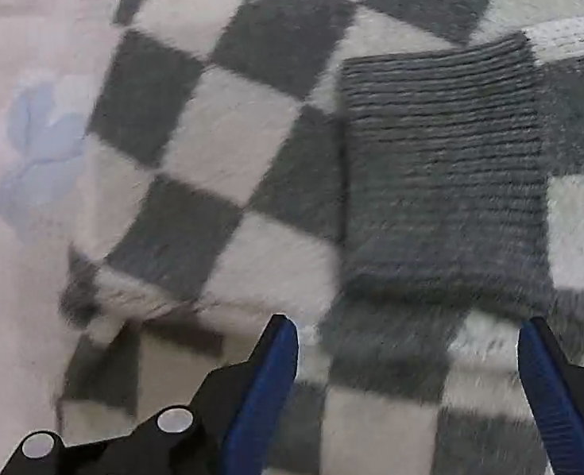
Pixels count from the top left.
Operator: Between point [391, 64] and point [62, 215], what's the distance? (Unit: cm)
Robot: 20.8
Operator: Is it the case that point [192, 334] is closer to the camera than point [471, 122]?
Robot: No
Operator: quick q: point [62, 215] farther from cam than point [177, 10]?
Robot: Yes
